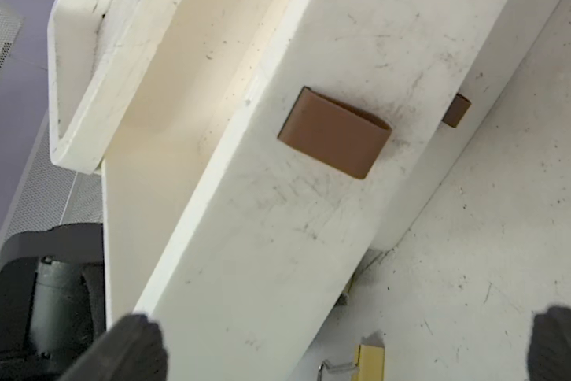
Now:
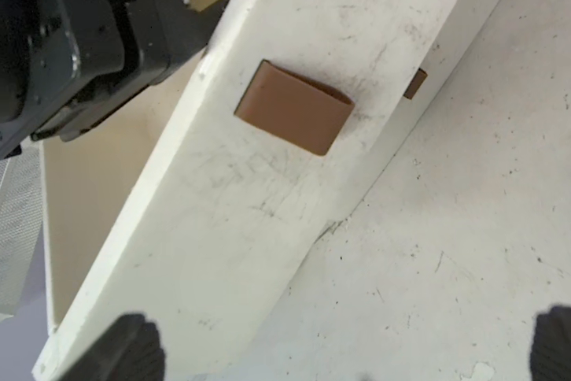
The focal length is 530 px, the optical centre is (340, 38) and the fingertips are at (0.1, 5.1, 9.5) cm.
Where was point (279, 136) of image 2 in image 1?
[320, 159]
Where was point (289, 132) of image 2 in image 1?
[328, 155]
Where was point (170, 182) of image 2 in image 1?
[218, 202]
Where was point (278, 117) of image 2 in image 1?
[318, 141]
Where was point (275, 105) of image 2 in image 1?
[315, 130]
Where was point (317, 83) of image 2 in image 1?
[355, 109]
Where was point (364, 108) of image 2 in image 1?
[402, 133]
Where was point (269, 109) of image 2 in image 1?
[310, 133]
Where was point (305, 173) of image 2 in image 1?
[346, 197]
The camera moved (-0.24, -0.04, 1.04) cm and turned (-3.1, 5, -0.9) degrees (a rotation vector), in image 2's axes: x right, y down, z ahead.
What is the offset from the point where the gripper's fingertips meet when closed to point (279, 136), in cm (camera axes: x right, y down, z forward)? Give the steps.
In image 1: (320, 159)
Lens distortion: small
With the camera's turn undone = (320, 159) rotated by (3.1, -5, 0.9) degrees = (272, 129)
Shift in x = 272 - 279 = -7 px, too small to triangulate
Depth ≈ 17.4 cm
Right of the camera ≈ -2.0 cm
Down from the camera ≈ 3.0 cm
Offset = (right, down, depth) - fingertips = (-2.0, 3.0, 17.4) - (0.1, 5.1, 9.5) = (-2.1, -2.1, 7.9) cm
Is that point where the fingertips would close? no
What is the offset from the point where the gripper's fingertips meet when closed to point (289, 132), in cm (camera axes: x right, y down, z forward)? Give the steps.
In image 1: (328, 155)
Lens distortion: small
With the camera's turn undone = (328, 155) rotated by (3.1, -5, 0.9) degrees = (280, 125)
Shift in x = 280 - 289 = -9 px, too small to triangulate
Depth ≈ 17.5 cm
Right of the camera ≈ -1.7 cm
Down from the camera ≈ 2.9 cm
Offset = (right, down, depth) - fingertips = (-1.7, 2.9, 17.5) - (0.1, 5.1, 9.5) = (-1.8, -2.2, 8.0) cm
Is that point where the fingertips would close? no
